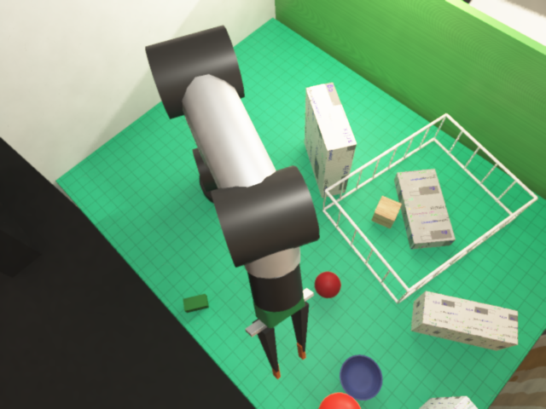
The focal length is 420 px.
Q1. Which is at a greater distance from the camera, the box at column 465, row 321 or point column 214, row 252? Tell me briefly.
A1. The farther one is point column 214, row 252.

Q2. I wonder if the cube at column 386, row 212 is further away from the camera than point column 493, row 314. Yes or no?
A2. yes

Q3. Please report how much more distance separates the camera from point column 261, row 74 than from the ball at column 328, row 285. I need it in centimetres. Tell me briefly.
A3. Point column 261, row 74 is farther by 32.6 centimeters.

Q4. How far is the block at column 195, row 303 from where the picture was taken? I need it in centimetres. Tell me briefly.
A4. Around 90.0 centimeters.

